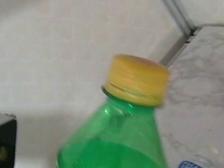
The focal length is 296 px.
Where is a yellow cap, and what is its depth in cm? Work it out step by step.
Position in the image: (137, 81)
Edges: (109, 71), (165, 89)
Size in the image = √((165 − 109)² + (89 − 71)²) = 59 px
Physical size ≈ 2.9 cm
Distance = focal length × physical size ÷ size in the image = 296 × 2.9 ÷ 59 = 14.5 cm
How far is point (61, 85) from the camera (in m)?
0.699
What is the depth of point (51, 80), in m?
0.682
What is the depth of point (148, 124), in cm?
14.5
